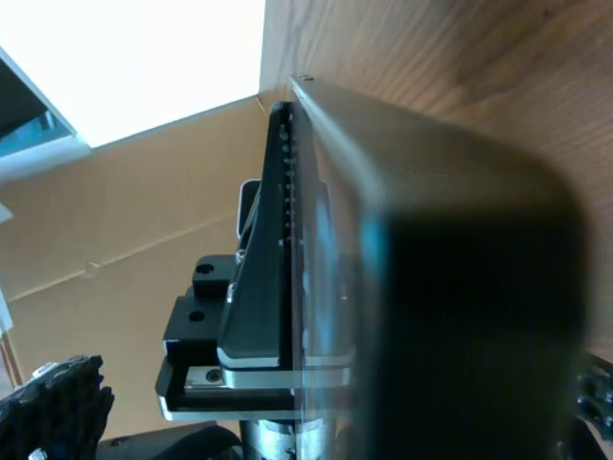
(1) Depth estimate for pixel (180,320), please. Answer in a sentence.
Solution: Pixel (180,320) lies at roughly 16.3 cm from the camera.
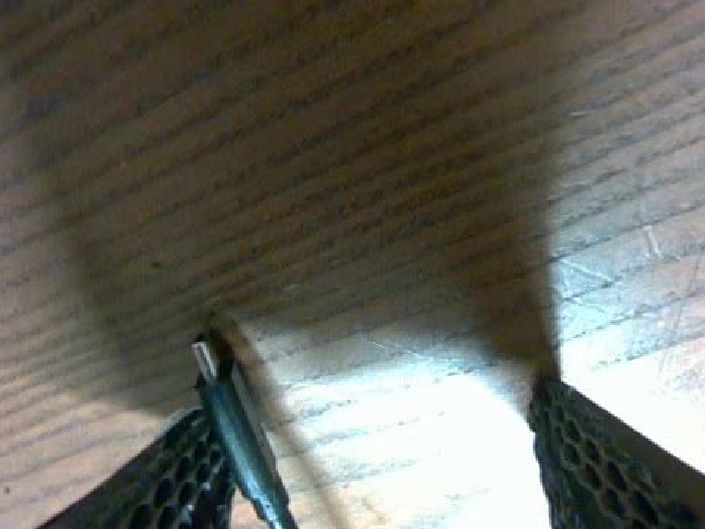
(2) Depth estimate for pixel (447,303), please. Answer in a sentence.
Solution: Pixel (447,303) lies at roughly 8.2 cm from the camera.
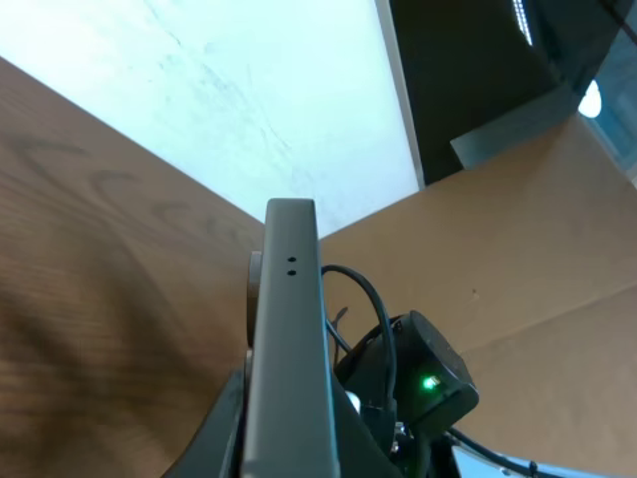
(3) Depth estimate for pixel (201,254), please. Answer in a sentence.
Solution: Pixel (201,254) lies at roughly 61.4 cm from the camera.
